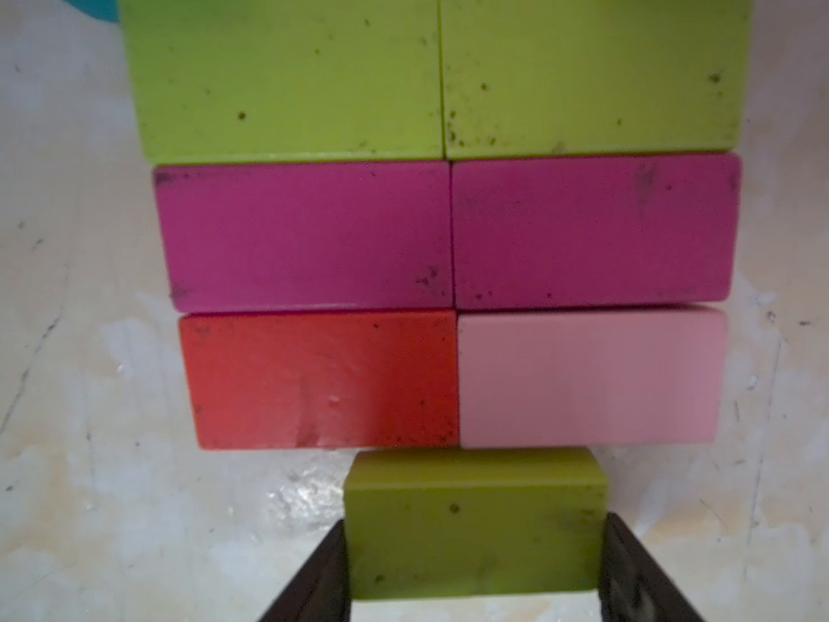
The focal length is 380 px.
> How far must the end effector travel sideways and vertically to aim directly at the brick rows at (447, 234)? Answer in inches.
left by 0.2 / up by 2.7
> What is the depth gap between the gripper fingertips and the brick rows at (447, 234), along the approach direction only? Answer in inches.
0.6
